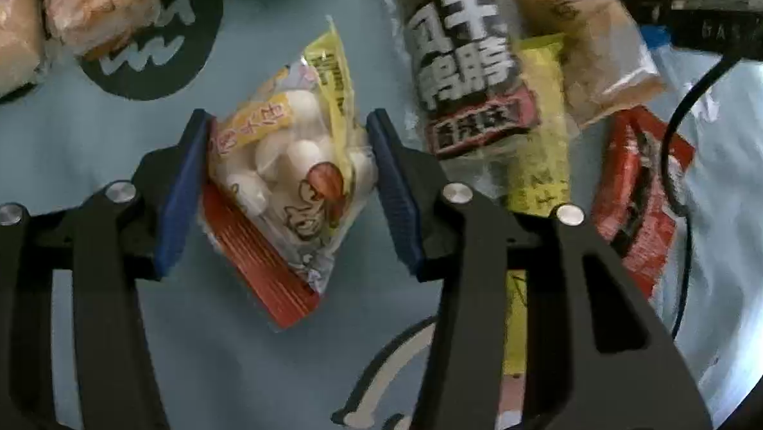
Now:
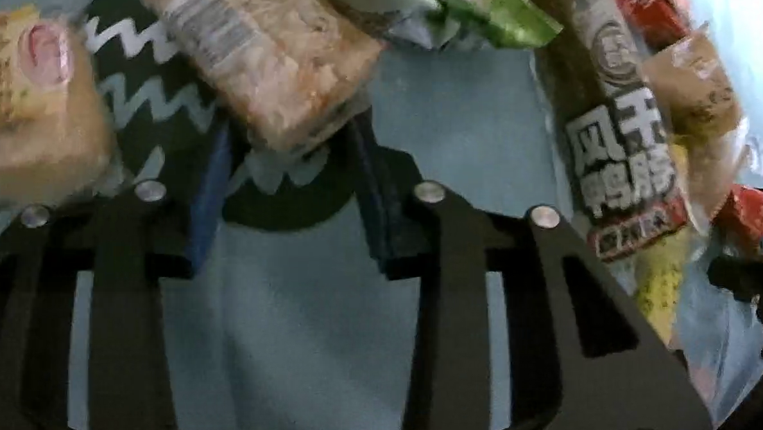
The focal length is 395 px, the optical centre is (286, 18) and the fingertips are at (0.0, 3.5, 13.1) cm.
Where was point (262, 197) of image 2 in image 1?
[134, 74]
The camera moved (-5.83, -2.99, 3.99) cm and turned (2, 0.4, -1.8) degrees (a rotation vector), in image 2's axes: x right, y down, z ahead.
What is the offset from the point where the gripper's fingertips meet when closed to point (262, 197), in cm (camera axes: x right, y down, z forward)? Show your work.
Match in image 1: (134, 74)
Lens distortion: small
Without the rotation = (134, 74) rotated by (-2, -0.4, 1.8) degrees = (128, 83)
Shift in x = 128 - 262 = -134 px
Pixels from centre = 128 - 286 = -158 px
Depth = (focal length * move right - pixels from centre * move ahead) / shift = (395 * (-5.83) - (-158) * 3.99) / (-134) = (-2302.85 - (-630.42)) / (-134) = -1672.43 / (-134) = 12.5 cm
Right of the camera ≈ -0.8 cm
Down from the camera ≈ 6.1 cm
Offset = (right, down, depth) - fingertips = (-0.8, 6.1, 12.5) - (0.0, 3.5, 13.1) = (-0.8, 2.6, -0.6) cm
If I closed now, would that point be between the fingertips? no
